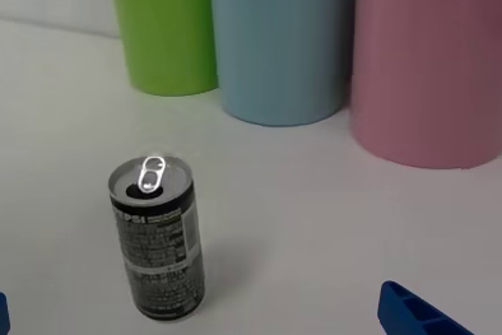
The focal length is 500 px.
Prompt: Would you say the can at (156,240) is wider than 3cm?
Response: yes

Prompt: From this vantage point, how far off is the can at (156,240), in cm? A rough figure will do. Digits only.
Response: 30

